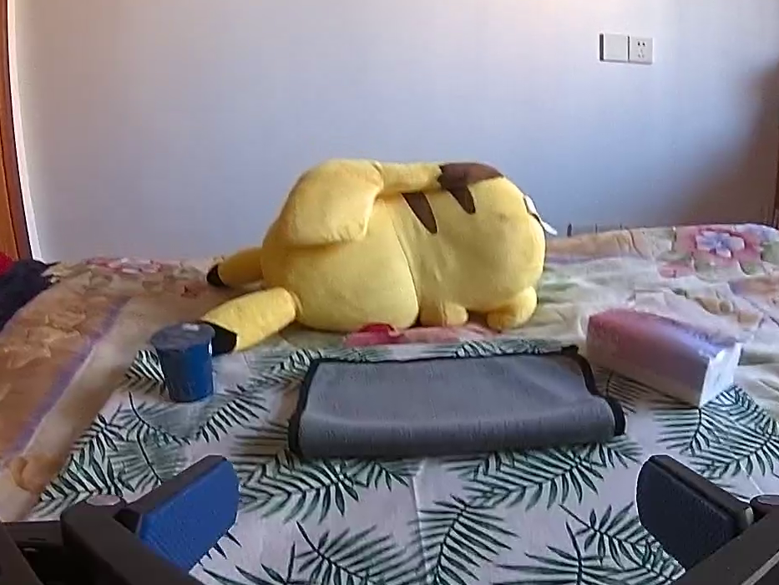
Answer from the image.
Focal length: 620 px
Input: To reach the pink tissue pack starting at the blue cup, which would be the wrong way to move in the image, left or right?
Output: Left
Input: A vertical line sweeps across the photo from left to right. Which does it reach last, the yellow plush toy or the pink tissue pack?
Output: The pink tissue pack
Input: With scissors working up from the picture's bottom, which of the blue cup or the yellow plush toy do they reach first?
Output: The blue cup
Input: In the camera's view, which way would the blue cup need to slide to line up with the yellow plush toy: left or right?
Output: Right
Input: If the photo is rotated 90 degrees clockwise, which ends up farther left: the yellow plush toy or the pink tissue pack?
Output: The pink tissue pack
